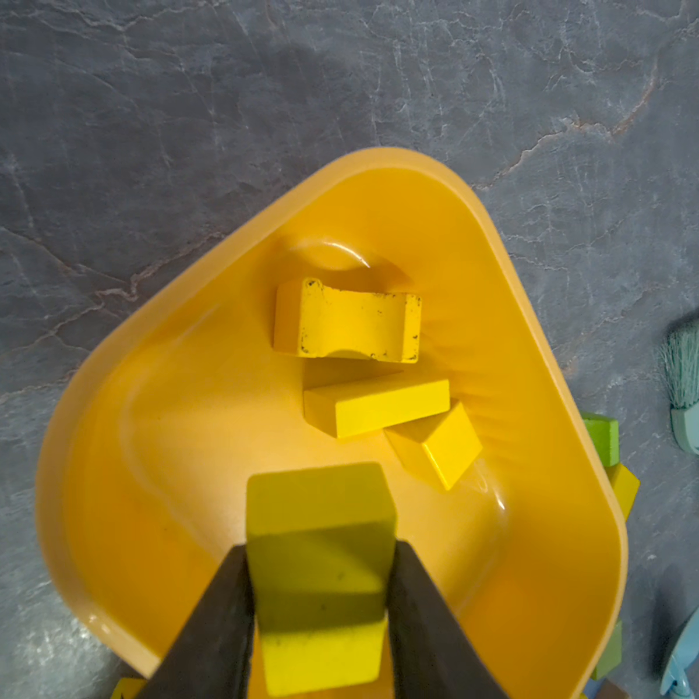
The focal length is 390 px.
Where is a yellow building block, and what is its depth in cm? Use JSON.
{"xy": [317, 526], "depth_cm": 7.5}
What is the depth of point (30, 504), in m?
0.14
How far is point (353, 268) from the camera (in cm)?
18.3
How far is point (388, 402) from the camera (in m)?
0.17
